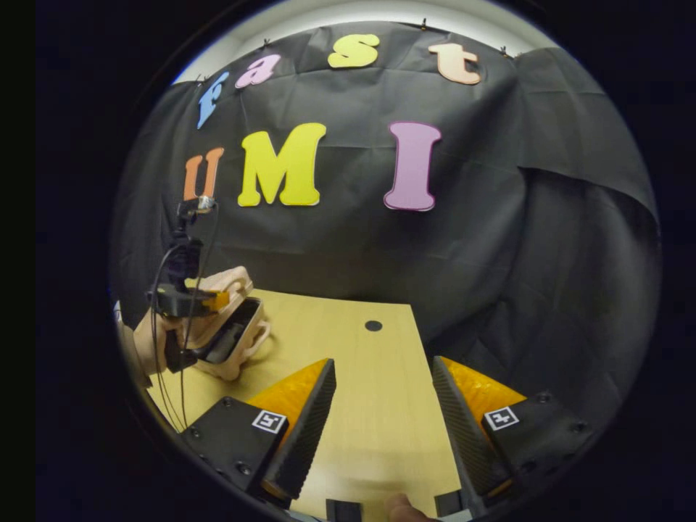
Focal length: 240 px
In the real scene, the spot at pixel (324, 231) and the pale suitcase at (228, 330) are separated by 476 mm, point to point.
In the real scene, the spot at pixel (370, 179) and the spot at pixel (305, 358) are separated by 625 mm, point to point.
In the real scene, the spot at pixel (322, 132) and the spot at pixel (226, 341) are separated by 792 mm, point to point.
